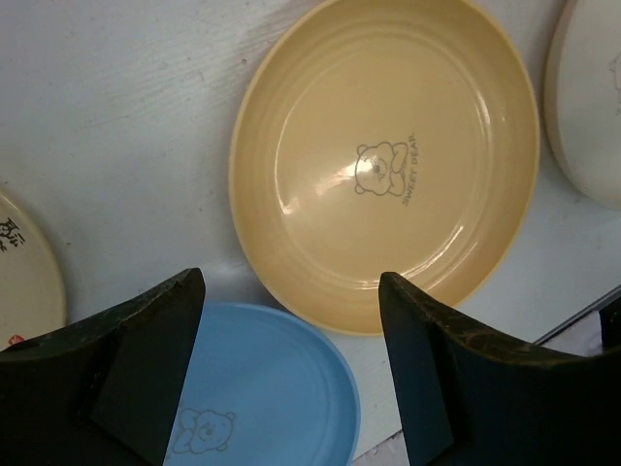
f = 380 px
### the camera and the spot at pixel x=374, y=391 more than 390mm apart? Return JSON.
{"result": false}

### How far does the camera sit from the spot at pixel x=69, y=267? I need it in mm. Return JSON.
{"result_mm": 196}

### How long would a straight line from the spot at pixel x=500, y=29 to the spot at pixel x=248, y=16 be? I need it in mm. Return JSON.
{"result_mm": 139}

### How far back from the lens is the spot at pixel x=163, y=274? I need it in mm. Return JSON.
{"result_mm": 212}

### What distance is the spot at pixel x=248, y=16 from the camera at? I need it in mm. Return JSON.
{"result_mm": 193}

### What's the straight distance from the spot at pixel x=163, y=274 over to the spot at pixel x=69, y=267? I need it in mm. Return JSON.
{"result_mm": 47}

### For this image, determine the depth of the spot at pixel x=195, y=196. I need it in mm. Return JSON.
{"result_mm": 207}

